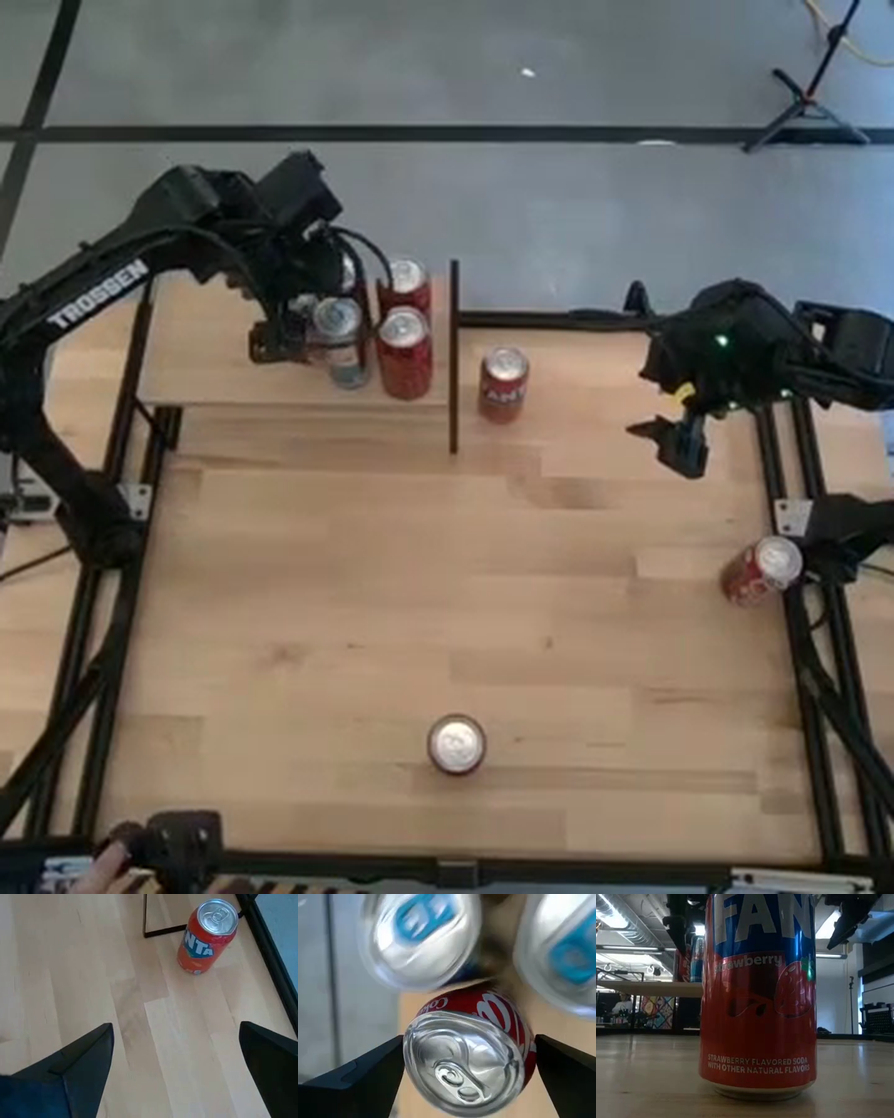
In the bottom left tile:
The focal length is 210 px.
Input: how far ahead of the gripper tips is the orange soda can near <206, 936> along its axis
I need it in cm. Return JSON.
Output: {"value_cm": 18.6}
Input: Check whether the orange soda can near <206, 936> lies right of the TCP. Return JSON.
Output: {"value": true}
